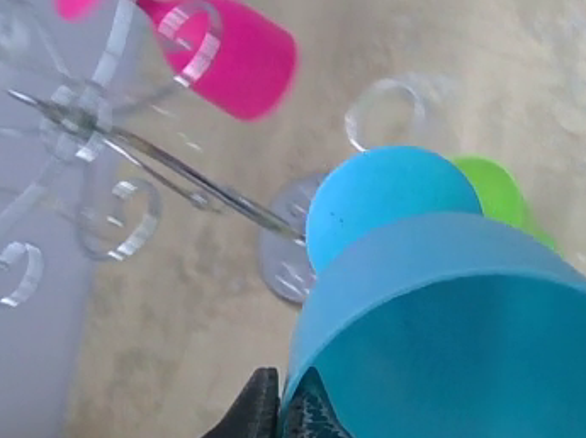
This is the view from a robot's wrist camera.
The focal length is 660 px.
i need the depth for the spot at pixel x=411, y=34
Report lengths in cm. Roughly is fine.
Maybe 71 cm.
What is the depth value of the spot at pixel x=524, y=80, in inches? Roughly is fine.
Its depth is about 25 in.
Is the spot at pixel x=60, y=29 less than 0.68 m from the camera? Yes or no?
No.
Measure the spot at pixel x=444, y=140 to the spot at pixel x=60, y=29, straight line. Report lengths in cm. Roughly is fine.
Approximately 51 cm.
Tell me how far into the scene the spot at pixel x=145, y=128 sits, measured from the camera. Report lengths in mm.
896 mm.
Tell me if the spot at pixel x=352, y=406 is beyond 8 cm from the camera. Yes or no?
Yes.
